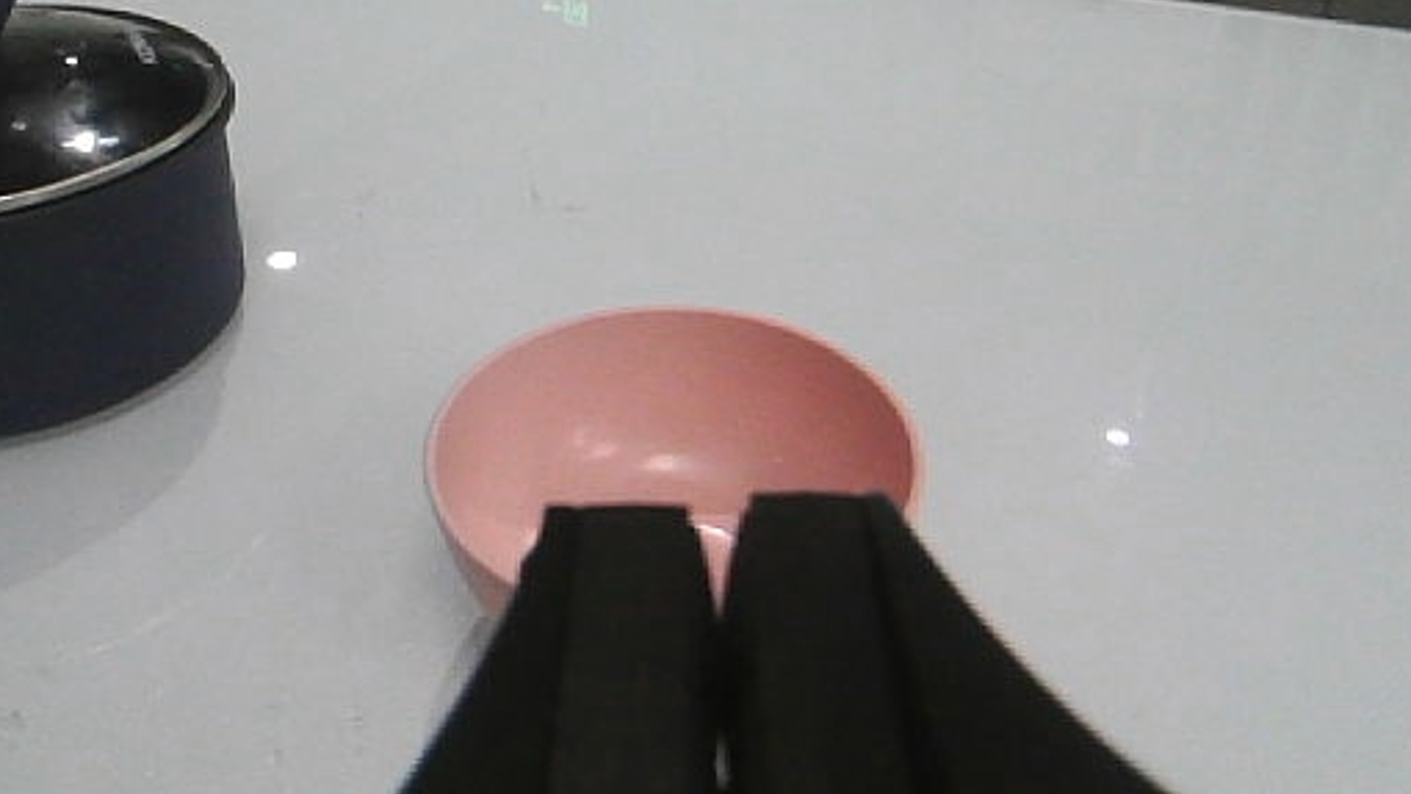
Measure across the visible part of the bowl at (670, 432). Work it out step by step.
Physical size: about 13.3 cm
Opposite edges: (426, 468), (915, 437)
Size in the image = sqrt((915 - 426)^2 + (468 - 437)^2) = 490 px
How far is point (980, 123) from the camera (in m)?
0.691
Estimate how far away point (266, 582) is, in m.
0.396
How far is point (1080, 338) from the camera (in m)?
0.522
